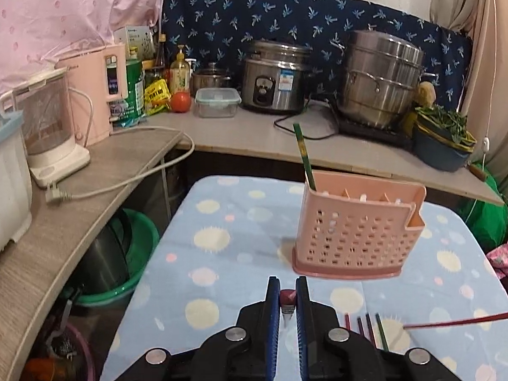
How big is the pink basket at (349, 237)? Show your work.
Actual size ~ 15.9 cm
Opposite edges: (352, 279), (367, 176)
Apparent size = sqrt((367 - 352)**2 + (279 - 176)**2) = 104 px
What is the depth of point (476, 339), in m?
0.302
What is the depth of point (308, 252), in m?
0.367
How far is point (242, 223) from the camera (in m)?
0.467
